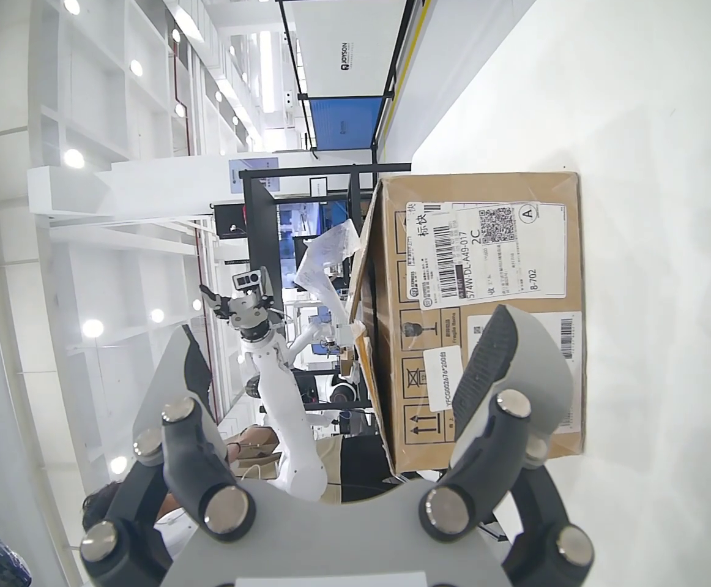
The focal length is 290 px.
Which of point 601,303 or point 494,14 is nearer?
point 601,303

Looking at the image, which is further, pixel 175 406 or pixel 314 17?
pixel 314 17

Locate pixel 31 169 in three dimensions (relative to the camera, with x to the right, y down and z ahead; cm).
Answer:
(-326.3, -125.1, 272.2)

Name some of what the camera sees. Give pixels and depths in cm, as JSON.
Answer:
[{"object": "box", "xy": [487, 267], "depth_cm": 23.3}]

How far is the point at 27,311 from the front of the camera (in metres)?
2.834

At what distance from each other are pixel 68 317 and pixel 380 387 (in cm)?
464.7

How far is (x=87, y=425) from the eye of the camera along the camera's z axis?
3.427 meters

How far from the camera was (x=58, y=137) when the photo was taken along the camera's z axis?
3.169m

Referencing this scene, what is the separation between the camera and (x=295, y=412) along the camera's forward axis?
68.4 cm

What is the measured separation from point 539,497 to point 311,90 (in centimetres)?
409.0

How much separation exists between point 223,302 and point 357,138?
14.659ft

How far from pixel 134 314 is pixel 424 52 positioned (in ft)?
16.406

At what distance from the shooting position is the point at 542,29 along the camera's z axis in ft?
0.846

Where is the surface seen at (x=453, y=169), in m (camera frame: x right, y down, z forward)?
(0.161, -0.201, 0.490)

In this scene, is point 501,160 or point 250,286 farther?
point 250,286

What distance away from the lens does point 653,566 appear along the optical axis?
6.93 inches

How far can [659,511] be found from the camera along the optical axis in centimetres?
17.7

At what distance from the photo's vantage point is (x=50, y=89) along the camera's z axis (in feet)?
10.018
